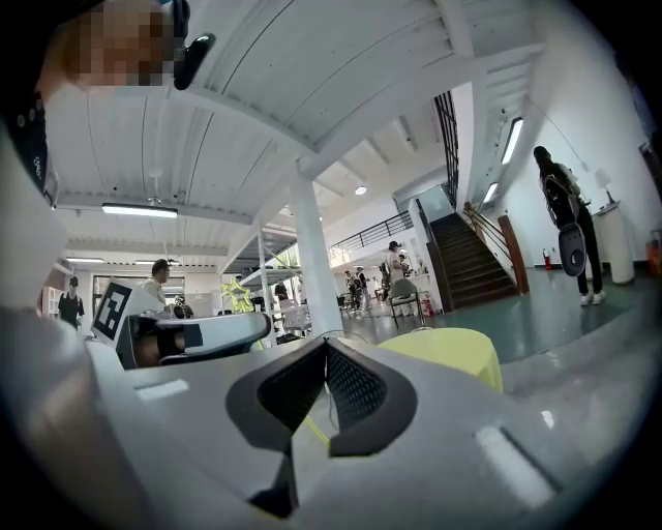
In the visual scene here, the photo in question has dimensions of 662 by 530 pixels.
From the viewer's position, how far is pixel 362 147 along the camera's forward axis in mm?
5303

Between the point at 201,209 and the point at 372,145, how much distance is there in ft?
20.183

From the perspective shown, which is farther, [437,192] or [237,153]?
[437,192]

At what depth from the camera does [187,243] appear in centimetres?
305.7

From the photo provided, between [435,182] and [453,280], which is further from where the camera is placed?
[435,182]

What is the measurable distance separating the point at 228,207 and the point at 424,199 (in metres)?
7.704

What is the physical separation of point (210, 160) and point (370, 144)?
5825 mm

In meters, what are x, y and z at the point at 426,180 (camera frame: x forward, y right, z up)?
(5.865, 4.343, 3.628)

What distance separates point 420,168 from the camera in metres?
5.586

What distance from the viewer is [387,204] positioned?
6848 millimetres

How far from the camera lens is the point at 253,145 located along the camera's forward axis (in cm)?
146.6

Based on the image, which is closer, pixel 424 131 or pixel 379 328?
pixel 379 328

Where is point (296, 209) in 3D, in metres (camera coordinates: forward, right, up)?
(1.801, -0.392, 0.628)

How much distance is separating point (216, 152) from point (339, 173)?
604.0 cm

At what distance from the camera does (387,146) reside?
532.8 centimetres

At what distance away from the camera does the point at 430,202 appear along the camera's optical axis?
20.488 feet

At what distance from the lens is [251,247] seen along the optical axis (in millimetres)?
1853

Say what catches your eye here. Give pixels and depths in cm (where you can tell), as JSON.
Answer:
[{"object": "faint clear cup", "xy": [421, 328]}, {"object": "yellow-green cloth", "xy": [445, 353], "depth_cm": 55.9}]
